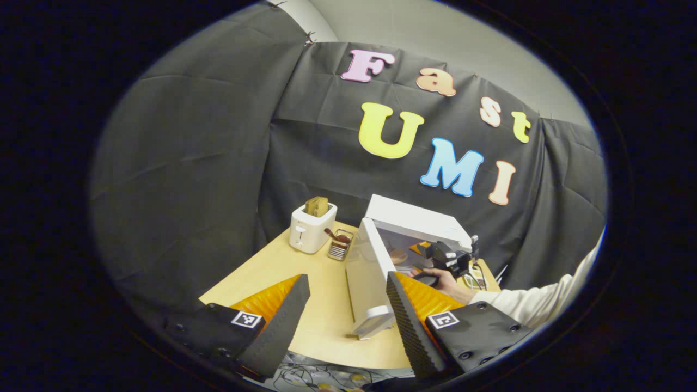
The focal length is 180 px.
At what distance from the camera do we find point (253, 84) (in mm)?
586

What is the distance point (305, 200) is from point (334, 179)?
0.722 feet

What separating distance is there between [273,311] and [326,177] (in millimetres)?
910

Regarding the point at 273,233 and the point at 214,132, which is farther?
the point at 273,233

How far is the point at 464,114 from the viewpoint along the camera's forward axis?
0.760 meters

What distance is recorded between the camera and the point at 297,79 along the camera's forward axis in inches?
30.01

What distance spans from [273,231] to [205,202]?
0.524 meters

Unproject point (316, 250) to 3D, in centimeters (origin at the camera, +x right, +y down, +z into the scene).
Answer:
(-13.3, 22.8, 66.8)

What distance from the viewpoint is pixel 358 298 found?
16.25 inches

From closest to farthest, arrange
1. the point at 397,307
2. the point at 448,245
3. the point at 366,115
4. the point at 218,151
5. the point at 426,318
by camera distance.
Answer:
the point at 426,318 < the point at 397,307 < the point at 448,245 < the point at 218,151 < the point at 366,115

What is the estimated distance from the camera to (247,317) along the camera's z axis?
2.44 inches

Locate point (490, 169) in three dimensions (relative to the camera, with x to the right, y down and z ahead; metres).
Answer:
(0.898, -0.226, 0.813)

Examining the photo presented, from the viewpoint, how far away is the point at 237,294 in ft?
1.205

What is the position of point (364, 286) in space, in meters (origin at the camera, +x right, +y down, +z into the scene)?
(0.040, 0.249, 0.396)

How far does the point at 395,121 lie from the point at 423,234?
2.332ft

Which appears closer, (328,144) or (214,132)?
(214,132)

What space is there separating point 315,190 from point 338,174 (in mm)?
169

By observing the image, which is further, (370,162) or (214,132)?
(370,162)

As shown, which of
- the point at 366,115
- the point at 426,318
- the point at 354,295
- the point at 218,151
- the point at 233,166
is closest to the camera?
the point at 426,318

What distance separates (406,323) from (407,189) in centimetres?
94.8

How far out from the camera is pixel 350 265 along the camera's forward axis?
0.568 m

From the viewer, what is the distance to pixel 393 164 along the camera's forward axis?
92.5 cm

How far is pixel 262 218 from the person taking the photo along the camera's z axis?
101.0 centimetres
